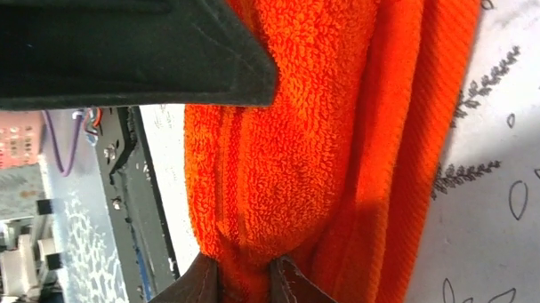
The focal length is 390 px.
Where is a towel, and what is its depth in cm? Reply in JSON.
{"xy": [299, 163], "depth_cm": 11.3}
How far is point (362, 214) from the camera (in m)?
0.122
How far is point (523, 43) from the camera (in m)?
0.092
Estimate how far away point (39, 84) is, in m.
0.092
